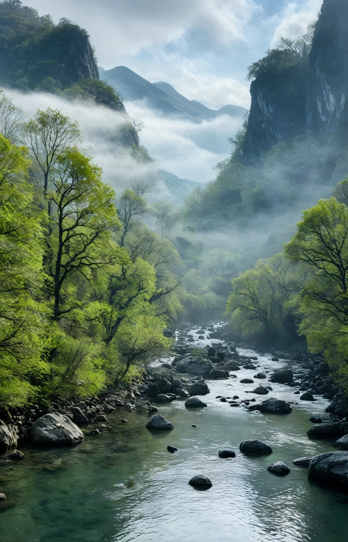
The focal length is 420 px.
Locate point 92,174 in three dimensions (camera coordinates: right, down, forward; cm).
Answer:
(-457, -541, 2355)

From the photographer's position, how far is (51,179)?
2560cm

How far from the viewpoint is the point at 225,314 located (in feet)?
227

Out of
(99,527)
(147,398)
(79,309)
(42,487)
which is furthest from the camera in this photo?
(147,398)

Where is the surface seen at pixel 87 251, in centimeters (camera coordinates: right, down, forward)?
(-523, -120, 2573)

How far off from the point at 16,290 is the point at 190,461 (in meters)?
10.8

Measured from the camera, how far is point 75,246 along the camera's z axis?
26.1m

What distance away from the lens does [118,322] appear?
33933 millimetres

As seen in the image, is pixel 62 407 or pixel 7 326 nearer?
pixel 7 326

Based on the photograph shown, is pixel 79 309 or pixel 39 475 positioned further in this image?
pixel 79 309

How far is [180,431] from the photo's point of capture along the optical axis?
24.0m

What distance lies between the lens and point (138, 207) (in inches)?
1921

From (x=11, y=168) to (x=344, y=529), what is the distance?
1868 cm

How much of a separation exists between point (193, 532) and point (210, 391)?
853 inches

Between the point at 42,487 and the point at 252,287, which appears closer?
the point at 42,487

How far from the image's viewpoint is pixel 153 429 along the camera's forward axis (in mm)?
23958

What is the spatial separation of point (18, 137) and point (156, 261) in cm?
2313

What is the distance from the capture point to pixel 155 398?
105 ft

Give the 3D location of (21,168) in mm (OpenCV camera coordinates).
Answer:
(-7008, -4724, 19274)

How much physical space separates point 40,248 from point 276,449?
15.2 meters

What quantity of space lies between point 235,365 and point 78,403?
78.1 feet

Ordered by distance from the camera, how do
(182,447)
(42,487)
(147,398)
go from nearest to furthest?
(42,487), (182,447), (147,398)

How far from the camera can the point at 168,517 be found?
46.5ft
